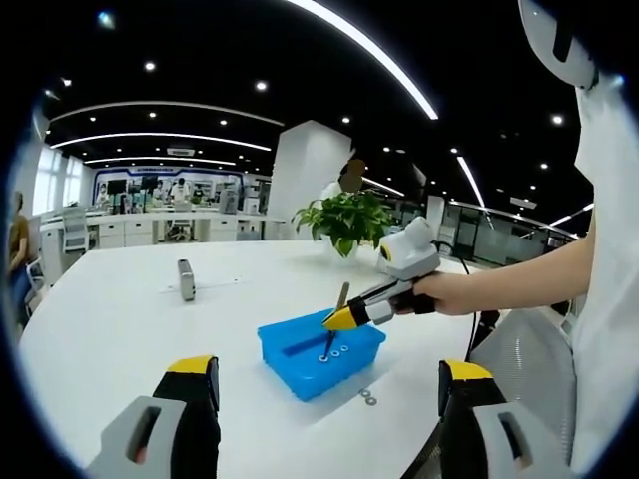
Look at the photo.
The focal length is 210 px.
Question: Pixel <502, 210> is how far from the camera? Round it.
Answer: 3.85 metres.

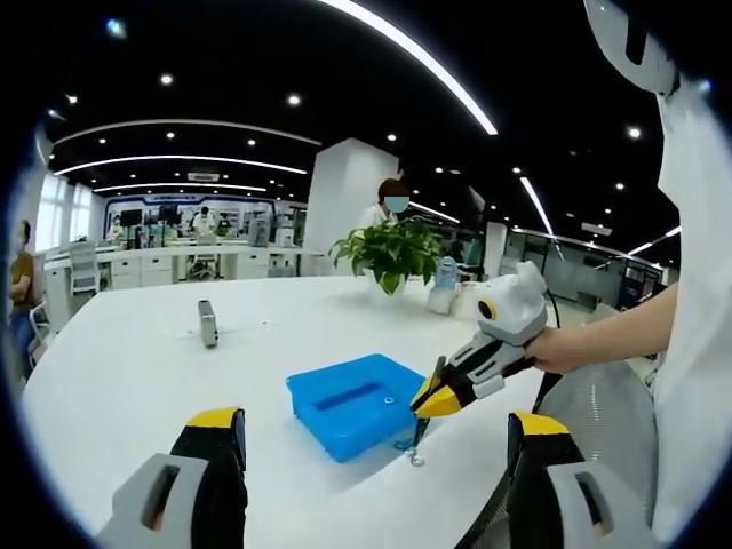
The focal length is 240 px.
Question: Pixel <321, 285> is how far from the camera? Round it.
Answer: 1.07 metres.

